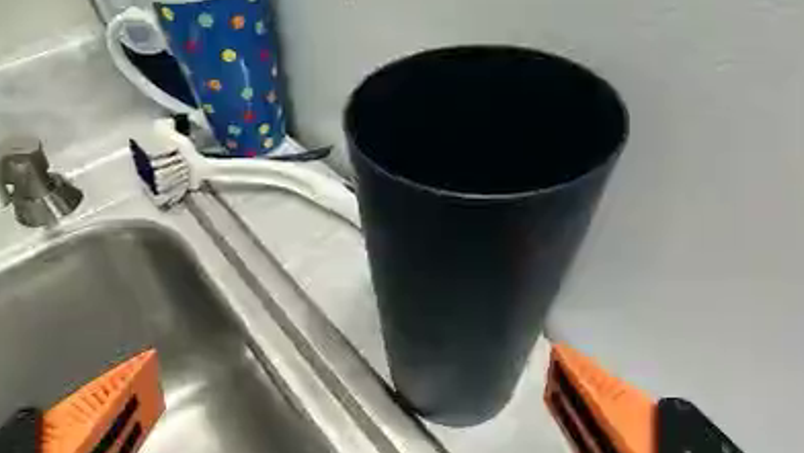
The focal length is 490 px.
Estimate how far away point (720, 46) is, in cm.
14.7
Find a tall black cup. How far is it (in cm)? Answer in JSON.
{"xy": [483, 146], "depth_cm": 20.0}
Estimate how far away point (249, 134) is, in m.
0.413
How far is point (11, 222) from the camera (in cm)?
40.1
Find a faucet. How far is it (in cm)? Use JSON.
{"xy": [17, 156], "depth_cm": 36.7}
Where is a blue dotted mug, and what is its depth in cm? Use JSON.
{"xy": [214, 19], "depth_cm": 33.6}
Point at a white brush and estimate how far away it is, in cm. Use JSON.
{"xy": [173, 167], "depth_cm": 37.5}
